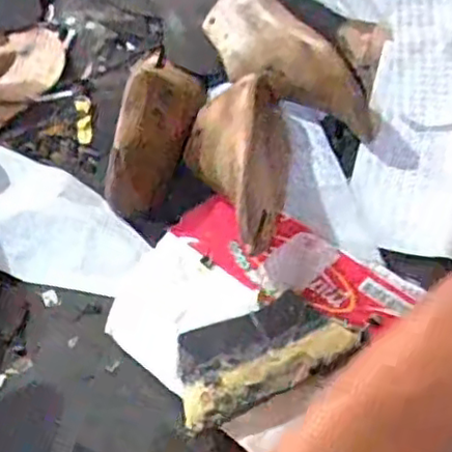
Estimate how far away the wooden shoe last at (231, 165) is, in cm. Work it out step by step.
Endpoints: (249, 75), (249, 255)
Physical size: about 16.8 cm
Size in the image = 255 - 75 = 180 px
Focal length: about 680 px
Depth = focal length * physical size / size in the image = 680 * 16.8 / 180 = 63.5 cm
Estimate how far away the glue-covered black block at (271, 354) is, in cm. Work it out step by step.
Endpoints: (184, 422), (360, 331)
Physical size: about 16.3 cm
Size in the image = sqrt((360 - 184)^2 + (422 - 331)^2) = 198 px
Depth = focal length * physical size / size in the image = 680 * 16.3 / 198 = 56.0 cm
